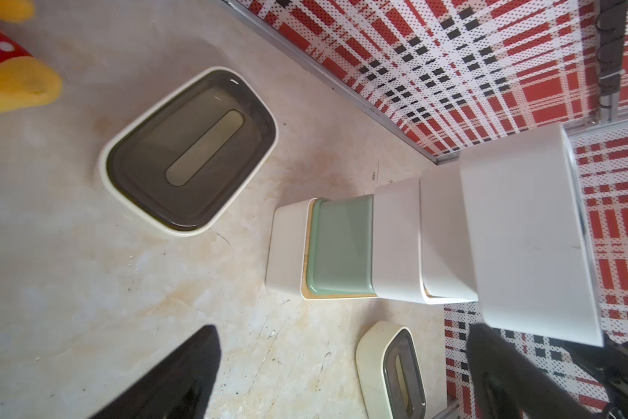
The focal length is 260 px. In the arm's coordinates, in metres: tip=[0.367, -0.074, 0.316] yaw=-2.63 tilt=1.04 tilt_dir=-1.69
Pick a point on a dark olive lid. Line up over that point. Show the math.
Dark olive lid: at (180, 163)
Spot straight below the gripper: (159, 299)
Offset right in the image: about -0.016 m, after correcting for the viewing angle (in raw pixels, the point is right of the landing spot)
Offset up in the image: about 0.134 m
Image right, in the arm's axes = (cos(yaw), sin(yaw)) = (cos(-2.63), sin(-2.63)) = (-0.872, -0.490)
Image up, in the arm's axes = (-sin(yaw), cos(yaw)) = (0.490, -0.872)
Move = offset right * image right + offset up * image up = -0.016 * (-0.872, -0.490) + 0.134 * (0.490, -0.872) = (0.080, -0.109) m
New position = tip + move = (0.367, -0.074) + (0.080, -0.109) = (0.447, -0.183) m
Distance to move = sqrt(0.080^2 + (-0.109)^2) = 0.135 m
Lined up before moving (within 0.02 m)? 0.135 >= 0.02, so no
